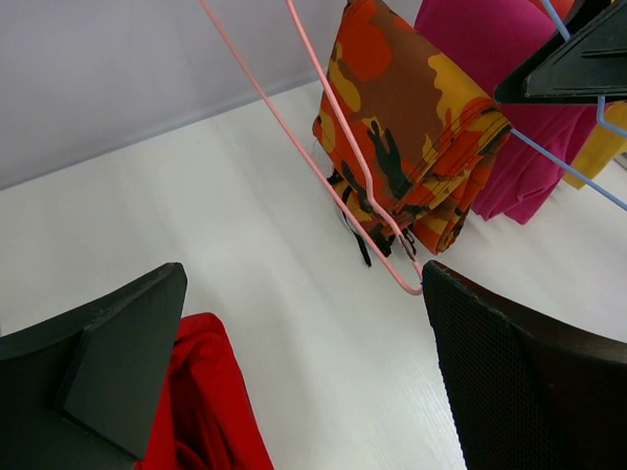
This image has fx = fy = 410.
With 13cm more along my pointing direction, would I still be short of the patterned cloth at pixel (430, 132)?
[A] Yes
[B] No
A
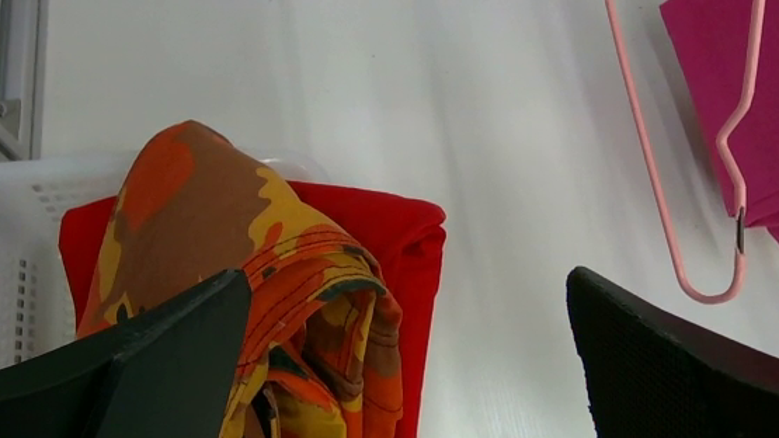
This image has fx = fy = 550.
With 3.7cm more along my pointing direction, would I still be short of the patterned cloth at pixel (312, 417)?
[A] No
[B] Yes
A
